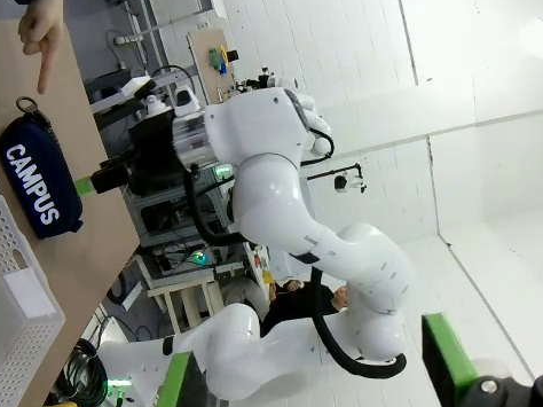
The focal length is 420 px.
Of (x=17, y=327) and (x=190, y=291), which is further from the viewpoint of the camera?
(x=190, y=291)

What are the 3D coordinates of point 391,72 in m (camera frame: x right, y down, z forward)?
(1.070, -1.195, 3.547)

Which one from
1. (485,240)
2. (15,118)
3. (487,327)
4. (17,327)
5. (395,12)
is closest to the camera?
(17,327)

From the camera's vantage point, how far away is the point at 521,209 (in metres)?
3.860

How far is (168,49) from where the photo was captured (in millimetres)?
3619

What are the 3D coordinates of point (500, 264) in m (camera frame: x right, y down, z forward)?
(2.023, 0.527, 3.282)

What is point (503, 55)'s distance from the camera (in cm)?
333.3

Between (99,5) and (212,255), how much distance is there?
2.079 m

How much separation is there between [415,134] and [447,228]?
1064 mm

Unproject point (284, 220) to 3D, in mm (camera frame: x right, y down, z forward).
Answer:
(17, 23, 548)

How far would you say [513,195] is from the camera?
150.49 inches

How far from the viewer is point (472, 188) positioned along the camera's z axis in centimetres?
384.7

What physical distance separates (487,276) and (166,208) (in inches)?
104.76

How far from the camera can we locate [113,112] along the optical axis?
2.509m

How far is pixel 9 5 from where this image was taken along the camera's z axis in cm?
175.4

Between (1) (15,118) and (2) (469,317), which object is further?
(2) (469,317)

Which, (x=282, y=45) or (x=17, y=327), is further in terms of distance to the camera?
(x=282, y=45)

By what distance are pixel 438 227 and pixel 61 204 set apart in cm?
397.6

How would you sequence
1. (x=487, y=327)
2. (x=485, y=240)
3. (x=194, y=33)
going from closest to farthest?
(x=194, y=33), (x=487, y=327), (x=485, y=240)

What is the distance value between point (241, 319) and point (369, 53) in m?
3.212

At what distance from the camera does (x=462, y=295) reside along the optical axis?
10.273 feet

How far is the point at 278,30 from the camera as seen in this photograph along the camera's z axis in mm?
3504

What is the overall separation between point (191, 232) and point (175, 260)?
11.38 inches
